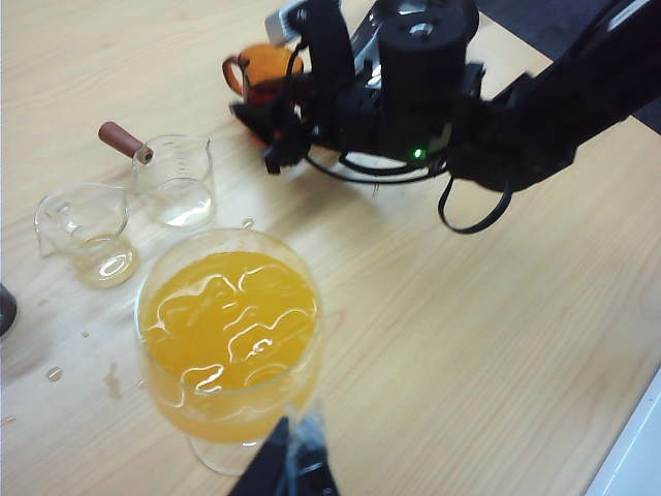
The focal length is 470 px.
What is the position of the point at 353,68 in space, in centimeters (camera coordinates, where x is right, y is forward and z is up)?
(1.2, 38.8, 14.9)

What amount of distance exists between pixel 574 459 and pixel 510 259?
0.173 metres

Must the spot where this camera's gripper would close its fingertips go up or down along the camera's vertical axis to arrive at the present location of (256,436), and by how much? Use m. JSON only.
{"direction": "down", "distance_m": 0.036}

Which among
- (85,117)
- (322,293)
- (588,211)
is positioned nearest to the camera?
(322,293)

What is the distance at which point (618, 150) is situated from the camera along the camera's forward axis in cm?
54.8

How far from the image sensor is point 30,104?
1.478 feet

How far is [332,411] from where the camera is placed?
34.6cm

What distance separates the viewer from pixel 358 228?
0.435 meters

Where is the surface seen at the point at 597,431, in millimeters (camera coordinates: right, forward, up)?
(203, 370, -143)

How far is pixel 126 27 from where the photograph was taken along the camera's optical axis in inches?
20.77

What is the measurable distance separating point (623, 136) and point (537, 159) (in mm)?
329

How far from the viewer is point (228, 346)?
0.181 meters

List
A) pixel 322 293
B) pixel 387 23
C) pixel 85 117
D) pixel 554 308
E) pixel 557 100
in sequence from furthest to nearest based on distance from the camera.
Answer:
pixel 85 117 > pixel 554 308 > pixel 322 293 > pixel 387 23 > pixel 557 100

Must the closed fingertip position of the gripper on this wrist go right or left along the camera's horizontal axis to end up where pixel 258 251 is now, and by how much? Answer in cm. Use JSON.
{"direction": "left", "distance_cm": 2.5}

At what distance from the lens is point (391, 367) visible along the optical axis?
371 millimetres

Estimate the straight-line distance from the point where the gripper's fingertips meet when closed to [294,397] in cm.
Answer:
8.7

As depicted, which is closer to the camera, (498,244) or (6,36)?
(498,244)

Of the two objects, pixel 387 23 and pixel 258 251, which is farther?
pixel 387 23

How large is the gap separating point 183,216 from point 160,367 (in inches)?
10.64

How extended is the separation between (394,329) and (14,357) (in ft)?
0.920

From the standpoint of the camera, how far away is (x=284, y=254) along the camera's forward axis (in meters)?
0.198

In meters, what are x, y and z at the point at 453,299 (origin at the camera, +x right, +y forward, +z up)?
(0.101, 0.412, -0.044)

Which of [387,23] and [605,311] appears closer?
[387,23]

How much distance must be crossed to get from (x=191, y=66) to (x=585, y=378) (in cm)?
49.0

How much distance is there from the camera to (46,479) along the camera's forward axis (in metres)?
0.298

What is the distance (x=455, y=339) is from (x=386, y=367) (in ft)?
0.217

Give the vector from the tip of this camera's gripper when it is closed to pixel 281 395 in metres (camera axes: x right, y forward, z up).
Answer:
(-0.011, 0.072, -0.014)
